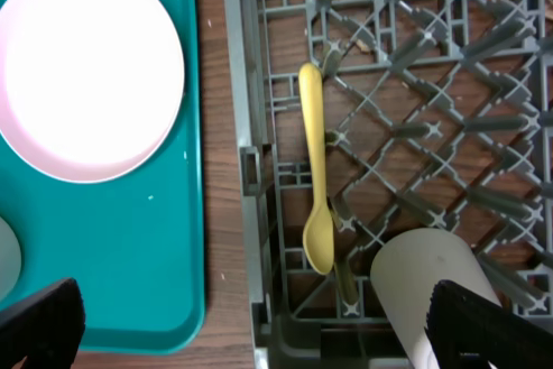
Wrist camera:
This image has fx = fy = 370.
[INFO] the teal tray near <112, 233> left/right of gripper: Left.
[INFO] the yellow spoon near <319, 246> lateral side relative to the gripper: Right.
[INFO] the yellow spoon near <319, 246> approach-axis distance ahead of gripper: 15 centimetres.
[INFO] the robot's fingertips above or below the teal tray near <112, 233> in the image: Below.
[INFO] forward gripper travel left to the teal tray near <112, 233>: 21 centimetres.
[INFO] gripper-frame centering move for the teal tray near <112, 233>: 13 centimetres to the left / 13 centimetres down.
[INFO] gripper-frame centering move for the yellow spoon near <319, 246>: 5 centimetres to the right / 10 centimetres down.
